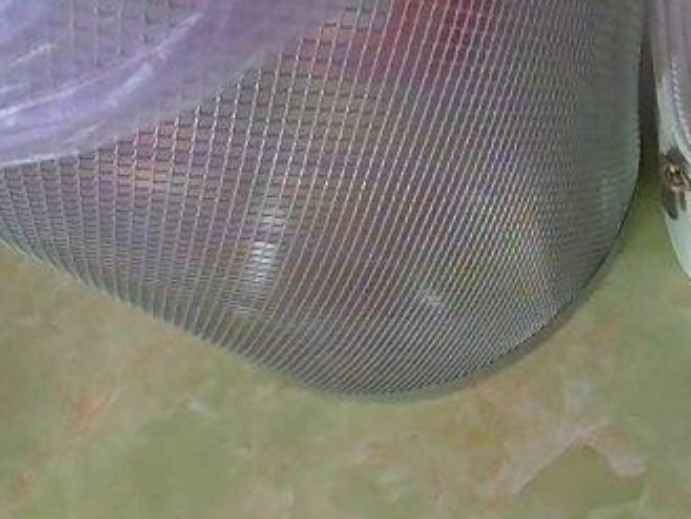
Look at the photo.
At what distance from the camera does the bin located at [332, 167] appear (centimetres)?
18 centimetres or so.
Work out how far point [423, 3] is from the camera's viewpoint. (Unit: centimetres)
Its depth is about 15 centimetres.
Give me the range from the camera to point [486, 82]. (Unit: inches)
The camera is 7 inches from point [486, 82].
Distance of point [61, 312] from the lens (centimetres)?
Maybe 43 centimetres.
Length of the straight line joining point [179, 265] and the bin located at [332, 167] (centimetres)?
Approximately 5 centimetres.
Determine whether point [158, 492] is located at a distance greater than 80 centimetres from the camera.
no
